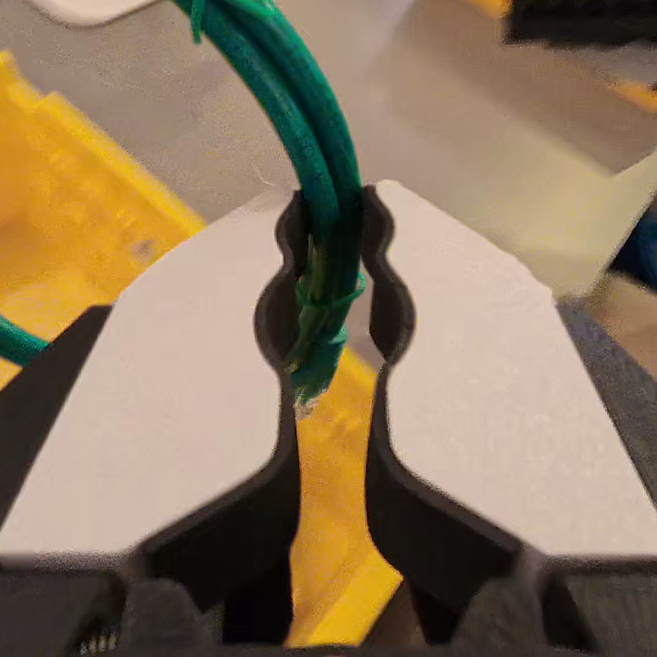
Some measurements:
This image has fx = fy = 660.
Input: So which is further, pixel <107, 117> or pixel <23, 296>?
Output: Pixel <107, 117>
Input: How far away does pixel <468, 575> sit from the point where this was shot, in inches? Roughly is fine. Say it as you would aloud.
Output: Three inches
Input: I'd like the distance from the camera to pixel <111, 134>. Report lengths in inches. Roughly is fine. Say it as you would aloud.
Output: Seventeen inches
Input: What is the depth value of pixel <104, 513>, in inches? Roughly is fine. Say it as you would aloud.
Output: Three inches
